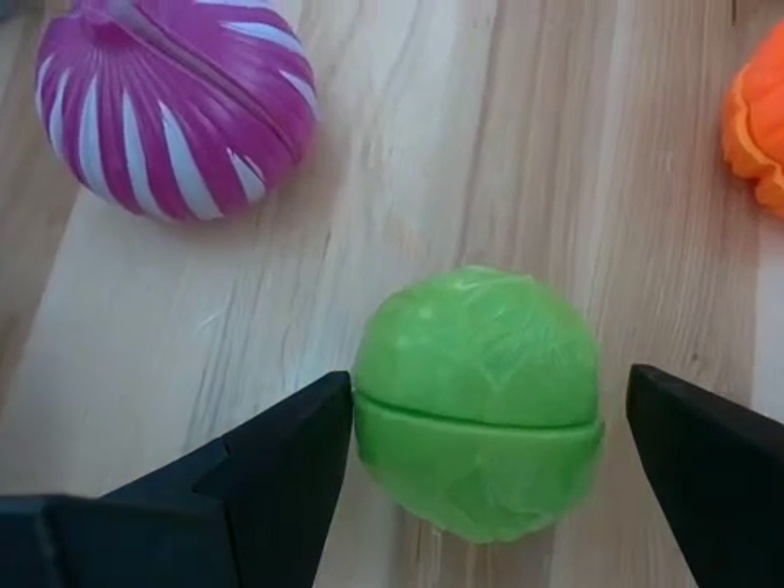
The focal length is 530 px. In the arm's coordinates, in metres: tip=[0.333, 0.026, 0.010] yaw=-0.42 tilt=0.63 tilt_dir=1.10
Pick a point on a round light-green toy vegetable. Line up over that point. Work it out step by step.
Round light-green toy vegetable: at (477, 400)
Spot straight below the gripper: (487, 391)
Offset right in the image ≈ -0.004 m
Offset up in the image ≈ -0.004 m
Image right, in the arm's axes = (cos(yaw), sin(yaw)) = (cos(-0.42), sin(-0.42)) = (0.913, -0.408)
Image up, in the arm's axes = (-sin(yaw), cos(yaw)) = (0.408, 0.913)
Move = offset right * image right + offset up * image up = -0.004 * (0.913, -0.408) + (-0.004) * (0.408, 0.913) = (-0.005, -0.002) m
New position = tip + move = (0.333, 0.026) + (-0.005, -0.002) = (0.328, 0.024) m
Length of the move = sqrt((-0.005)^2 + (-0.002)^2) = 0.005 m
Lined up to begin with (within 0.02 m)? 0.005 < 0.02, so yes
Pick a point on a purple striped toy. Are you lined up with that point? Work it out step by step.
Purple striped toy: at (180, 102)
Spot straight below the gripper: (487, 391)
Offset right in the image ≈ -0.057 m
Offset up in the image ≈ 0.049 m
Image right, in the arm's axes = (cos(yaw), sin(yaw)) = (cos(-0.42), sin(-0.42)) = (0.913, -0.408)
Image up, in the arm's axes = (-sin(yaw), cos(yaw)) = (0.408, 0.913)
Move = offset right * image right + offset up * image up = -0.057 * (0.913, -0.408) + 0.049 * (0.408, 0.913) = (-0.032, 0.068) m
New position = tip + move = (0.333, 0.026) + (-0.032, 0.068) = (0.301, 0.094) m
Length of the move = sqrt((-0.032)^2 + 0.068^2) = 0.075 m
Lined up (within 0.02 m)? 0.075 >= 0.02, so no
